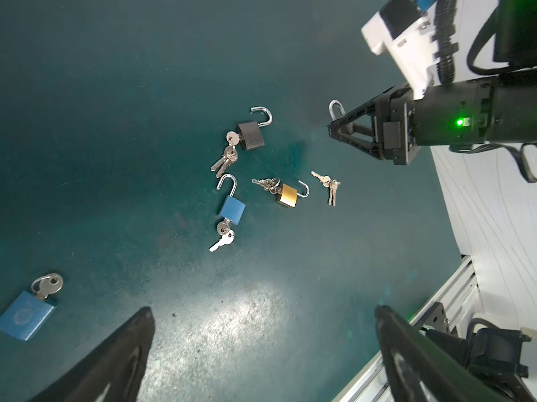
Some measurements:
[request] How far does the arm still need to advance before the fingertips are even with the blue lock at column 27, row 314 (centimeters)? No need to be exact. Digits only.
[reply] 5
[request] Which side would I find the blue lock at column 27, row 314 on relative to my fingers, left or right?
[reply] left
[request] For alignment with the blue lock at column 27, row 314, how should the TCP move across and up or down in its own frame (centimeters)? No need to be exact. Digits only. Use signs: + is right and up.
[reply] -17, -6
